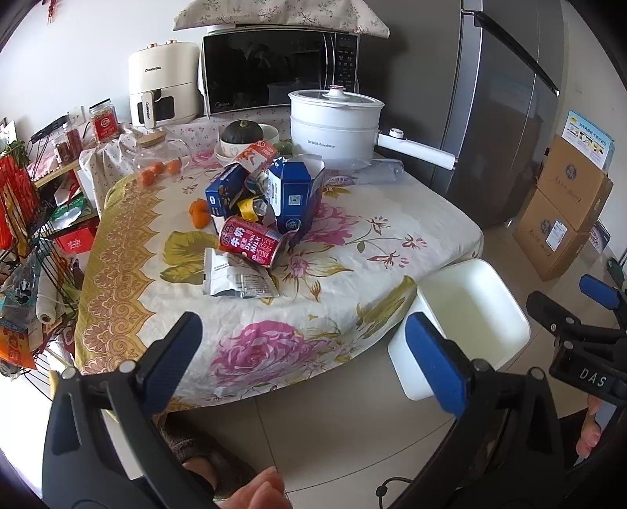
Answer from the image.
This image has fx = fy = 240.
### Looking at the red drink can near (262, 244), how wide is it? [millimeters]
Roughly 47 millimeters.

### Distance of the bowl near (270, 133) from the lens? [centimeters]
About 57.1 centimeters from the camera.

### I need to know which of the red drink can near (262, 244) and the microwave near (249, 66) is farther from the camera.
The microwave is further away.

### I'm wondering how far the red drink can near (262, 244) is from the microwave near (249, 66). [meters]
About 0.529 meters apart.

